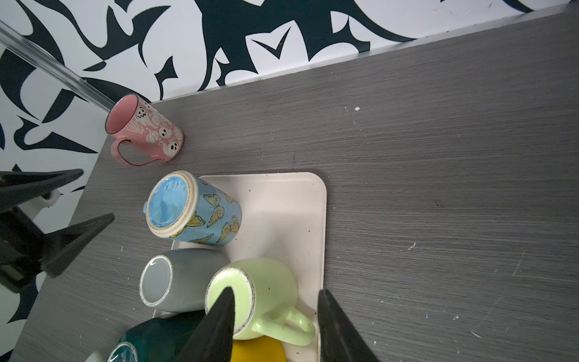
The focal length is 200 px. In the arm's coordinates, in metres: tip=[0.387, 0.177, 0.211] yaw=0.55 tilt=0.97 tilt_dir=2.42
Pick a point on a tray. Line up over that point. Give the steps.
Tray: pixel (282, 200)
Going straight down, the gripper lands at: (340, 291)
Offset right in the image ≈ -0.077 m
Offset up in the image ≈ 0.122 m
Image right, in the arm's axes = (cos(yaw), sin(yaw)) = (cos(0.55), sin(0.55)) = (0.853, 0.523)
Image up, in the arm's axes = (-sin(yaw), cos(yaw)) = (-0.523, 0.853)
Move = offset right · image right + offset up · image up = -0.077 · (0.853, 0.523) + 0.122 · (-0.523, 0.853) = (-0.129, 0.064) m
Goal = tip + move = (0.387, 0.177) + (-0.129, 0.064) = (0.258, 0.241) m
Length of the move = √((-0.129)² + 0.064²) = 0.144 m
Lined up to begin with (within 0.02 m)? 0.144 ≥ 0.02, so no
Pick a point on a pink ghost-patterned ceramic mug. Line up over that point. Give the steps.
Pink ghost-patterned ceramic mug: pixel (135, 123)
Going straight down, the gripper lands at: (340, 291)
Offset right in the image ≈ -0.317 m
Offset up in the image ≈ 0.253 m
Image right, in the arm's axes = (cos(yaw), sin(yaw)) = (cos(0.55), sin(0.55)) = (0.853, 0.523)
Image up, in the arm's axes = (-sin(yaw), cos(yaw)) = (-0.523, 0.853)
Move = offset right · image right + offset up · image up = -0.317 · (0.853, 0.523) + 0.253 · (-0.523, 0.853) = (-0.403, 0.050) m
Goal = tip + move = (0.387, 0.177) + (-0.403, 0.050) = (-0.016, 0.227) m
Length of the move = √((-0.403)² + 0.050²) = 0.406 m
Lined up to begin with (within 0.02 m)? 0.406 ≥ 0.02, so no
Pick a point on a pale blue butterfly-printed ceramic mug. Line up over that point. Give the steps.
Pale blue butterfly-printed ceramic mug: pixel (190, 211)
Going straight down, the gripper lands at: (340, 291)
Offset right in the image ≈ -0.152 m
Offset up in the image ≈ 0.081 m
Image right, in the arm's axes = (cos(yaw), sin(yaw)) = (cos(0.55), sin(0.55)) = (0.853, 0.523)
Image up, in the arm's axes = (-sin(yaw), cos(yaw)) = (-0.523, 0.853)
Move = offset right · image right + offset up · image up = -0.152 · (0.853, 0.523) + 0.081 · (-0.523, 0.853) = (-0.172, -0.010) m
Goal = tip + move = (0.387, 0.177) + (-0.172, -0.010) = (0.215, 0.167) m
Length of the move = √((-0.172)² + (-0.010)²) = 0.172 m
Lined up to begin with (within 0.02 m)? 0.172 ≥ 0.02, so no
